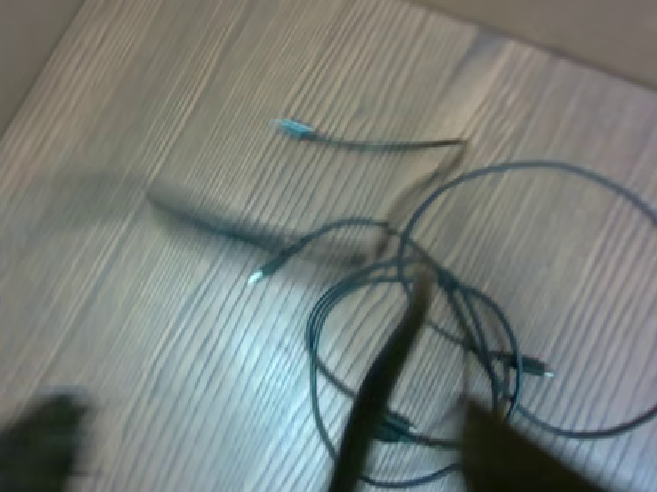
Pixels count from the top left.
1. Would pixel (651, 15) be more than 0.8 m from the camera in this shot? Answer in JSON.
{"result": false}
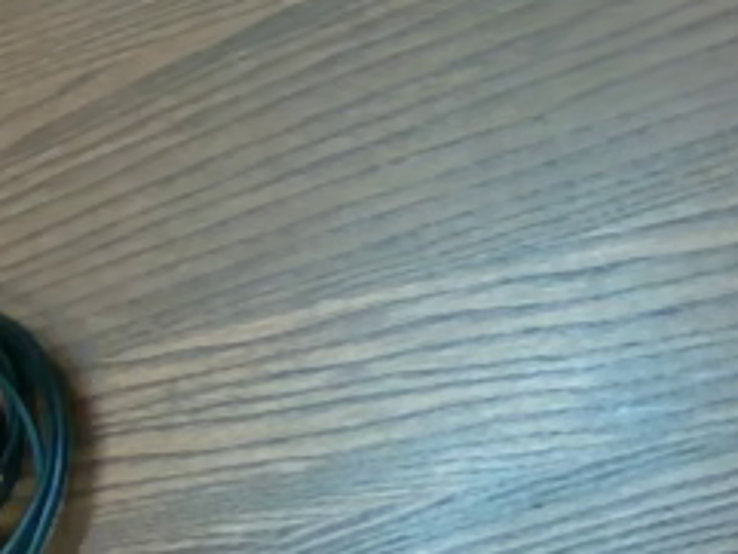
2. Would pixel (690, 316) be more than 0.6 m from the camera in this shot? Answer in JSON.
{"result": false}
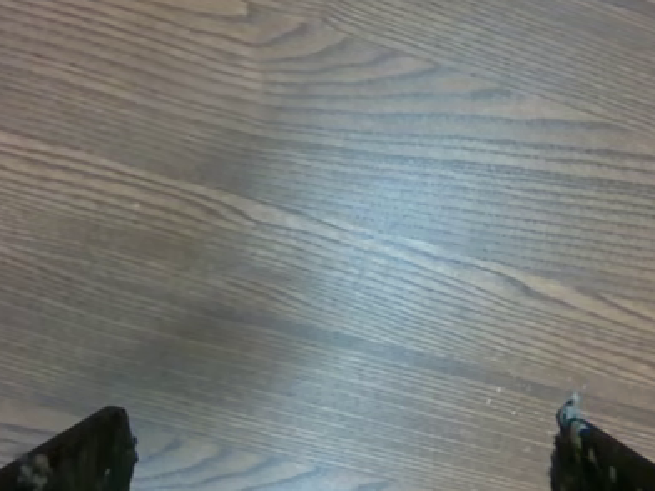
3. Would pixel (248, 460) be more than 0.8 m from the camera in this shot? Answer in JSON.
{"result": false}
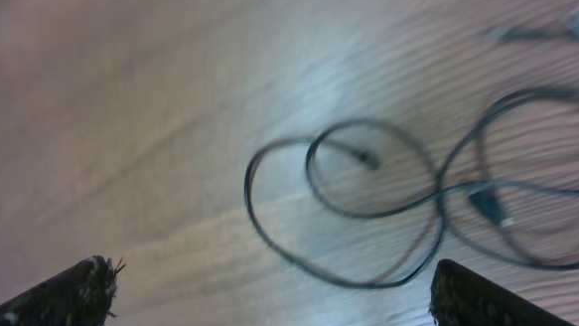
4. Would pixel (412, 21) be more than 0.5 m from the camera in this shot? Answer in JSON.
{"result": false}
